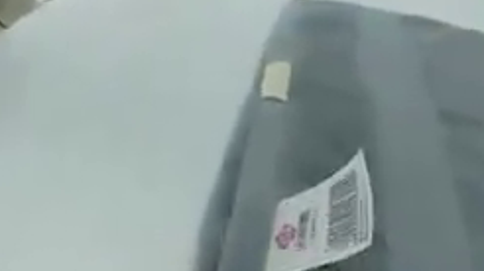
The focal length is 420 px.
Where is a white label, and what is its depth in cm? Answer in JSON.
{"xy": [321, 226], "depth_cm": 14.2}
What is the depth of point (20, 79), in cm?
24.0
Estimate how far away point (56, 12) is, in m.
0.327
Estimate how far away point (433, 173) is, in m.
0.185
